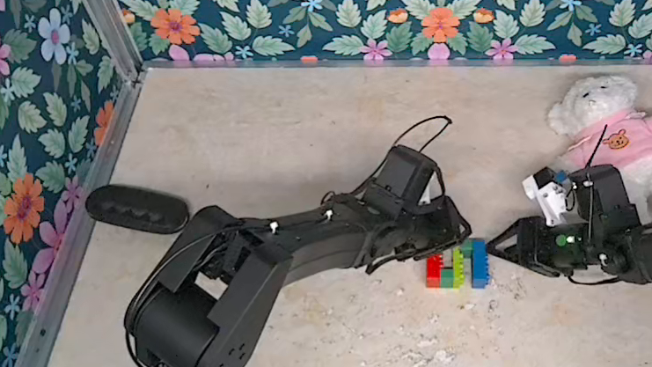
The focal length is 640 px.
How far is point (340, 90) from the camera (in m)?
1.187
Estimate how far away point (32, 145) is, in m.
0.976
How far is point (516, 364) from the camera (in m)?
0.874
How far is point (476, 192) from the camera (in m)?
1.052
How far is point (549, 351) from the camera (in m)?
0.888
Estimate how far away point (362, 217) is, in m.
0.708
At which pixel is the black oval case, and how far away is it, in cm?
(145, 209), 98.5 cm
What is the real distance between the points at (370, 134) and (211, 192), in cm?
28.1
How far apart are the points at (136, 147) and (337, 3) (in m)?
0.431
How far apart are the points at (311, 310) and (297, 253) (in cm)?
38.3
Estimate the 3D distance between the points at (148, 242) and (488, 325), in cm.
52.8
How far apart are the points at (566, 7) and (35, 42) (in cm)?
87.6
